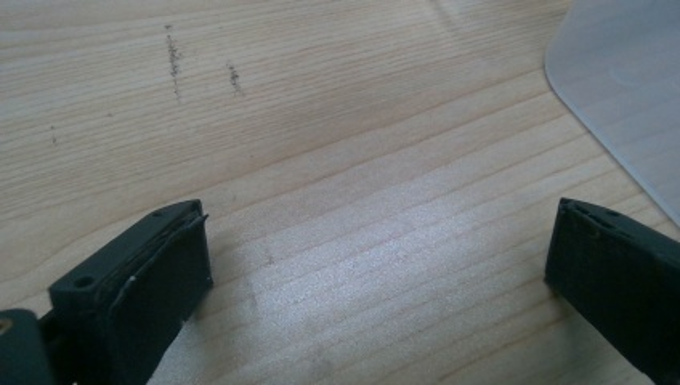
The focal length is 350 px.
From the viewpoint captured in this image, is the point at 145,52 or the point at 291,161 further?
the point at 145,52

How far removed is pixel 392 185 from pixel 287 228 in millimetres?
35

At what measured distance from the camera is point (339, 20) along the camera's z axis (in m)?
0.143

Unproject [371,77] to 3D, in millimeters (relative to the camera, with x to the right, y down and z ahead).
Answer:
(12, -43, 130)

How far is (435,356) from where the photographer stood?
0.291 ft

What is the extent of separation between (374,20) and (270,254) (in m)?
0.105

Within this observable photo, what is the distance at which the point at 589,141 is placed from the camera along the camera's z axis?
118 mm

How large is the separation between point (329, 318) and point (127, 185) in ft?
0.251

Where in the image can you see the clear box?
[626,89]

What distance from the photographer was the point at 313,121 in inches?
4.76

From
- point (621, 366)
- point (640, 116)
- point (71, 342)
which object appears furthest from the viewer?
point (640, 116)

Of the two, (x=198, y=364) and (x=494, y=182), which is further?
(x=494, y=182)

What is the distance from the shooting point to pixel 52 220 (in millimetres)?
106

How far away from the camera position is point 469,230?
0.104 m

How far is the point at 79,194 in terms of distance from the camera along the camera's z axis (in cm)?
10.9

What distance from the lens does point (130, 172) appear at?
0.369 feet

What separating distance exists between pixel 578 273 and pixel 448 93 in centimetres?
7.5

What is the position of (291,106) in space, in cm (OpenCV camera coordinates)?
(-1.7, -3.0, 12.4)
